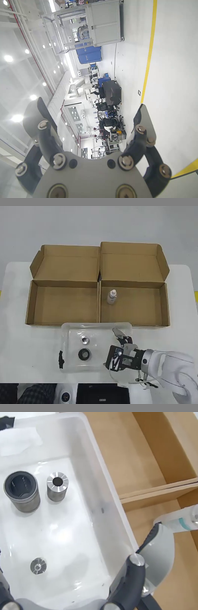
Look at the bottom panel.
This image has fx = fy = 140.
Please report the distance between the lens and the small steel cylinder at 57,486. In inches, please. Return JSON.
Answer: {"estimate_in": 9.6}
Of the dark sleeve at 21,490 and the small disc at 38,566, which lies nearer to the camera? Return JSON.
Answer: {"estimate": "small disc"}
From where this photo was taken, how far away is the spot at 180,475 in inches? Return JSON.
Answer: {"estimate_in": 13.3}
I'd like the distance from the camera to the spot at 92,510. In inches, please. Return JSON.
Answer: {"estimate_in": 11.0}
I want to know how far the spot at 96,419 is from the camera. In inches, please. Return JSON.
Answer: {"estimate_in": 14.2}
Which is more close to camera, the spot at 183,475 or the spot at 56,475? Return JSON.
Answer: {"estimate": "spot at 56,475"}
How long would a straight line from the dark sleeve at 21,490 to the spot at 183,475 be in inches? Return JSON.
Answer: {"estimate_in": 13.3}
